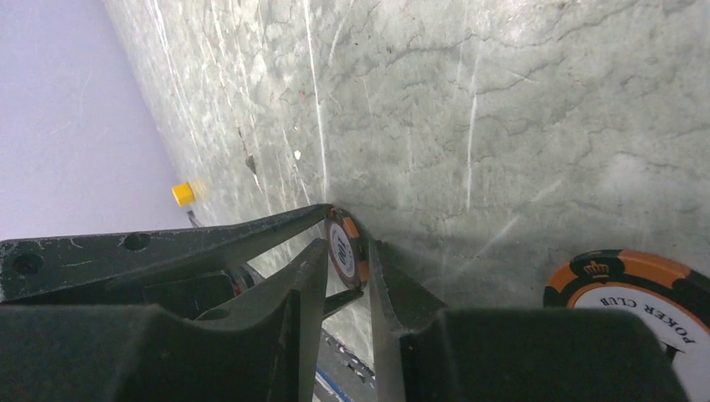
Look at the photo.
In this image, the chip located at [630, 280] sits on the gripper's right.
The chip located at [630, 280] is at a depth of 70mm.
